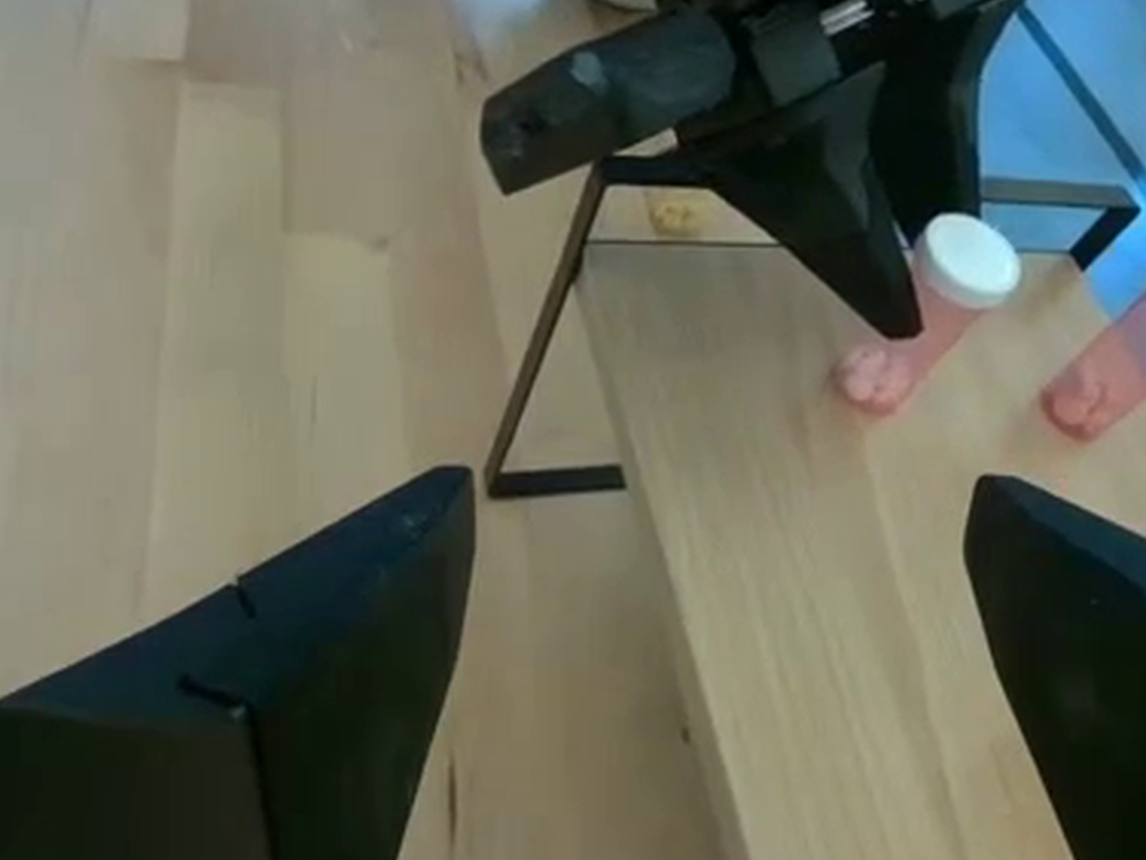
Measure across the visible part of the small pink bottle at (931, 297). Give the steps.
Real span ≈ 6.6 cm
Endpoints: (838, 391), (996, 233)
Span in pixels = √((996 - 838)² + (391 - 233)²) = 223 px
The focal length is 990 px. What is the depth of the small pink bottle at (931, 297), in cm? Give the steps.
Distance = focal length · real span / span in pixels = 990 · 6.6 / 223 = 29.3 cm
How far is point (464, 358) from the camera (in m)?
0.44
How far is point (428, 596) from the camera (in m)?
0.09
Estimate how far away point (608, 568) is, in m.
0.41
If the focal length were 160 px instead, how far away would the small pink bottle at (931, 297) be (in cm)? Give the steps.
Distance = focal length · real span / span in pixels = 160 · 6.6 / 223 = 4.7 cm
